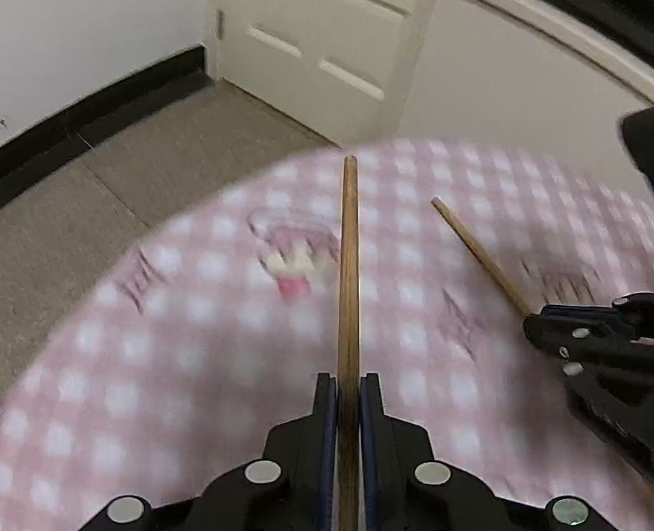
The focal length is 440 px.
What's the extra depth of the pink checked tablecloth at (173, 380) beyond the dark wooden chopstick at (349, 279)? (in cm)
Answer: Roughly 2.7 centimeters.
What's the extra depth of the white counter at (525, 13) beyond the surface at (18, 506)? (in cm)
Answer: Roughly 24.5 centimeters.
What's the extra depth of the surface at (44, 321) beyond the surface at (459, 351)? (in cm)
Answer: Roughly 69.1 centimeters.
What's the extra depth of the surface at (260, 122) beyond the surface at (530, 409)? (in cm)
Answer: Roughly 124.0 centimeters.
